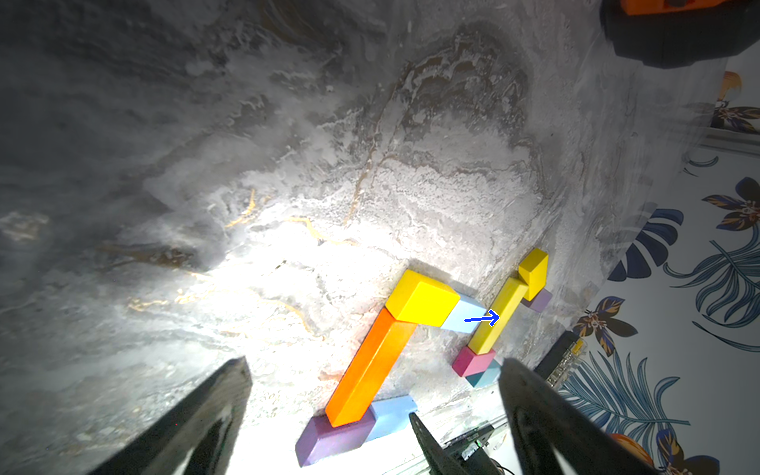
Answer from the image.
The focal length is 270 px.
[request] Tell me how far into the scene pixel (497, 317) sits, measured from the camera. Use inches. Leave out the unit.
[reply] 11.4
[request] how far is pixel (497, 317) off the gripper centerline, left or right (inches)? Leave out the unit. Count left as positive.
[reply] -5.3
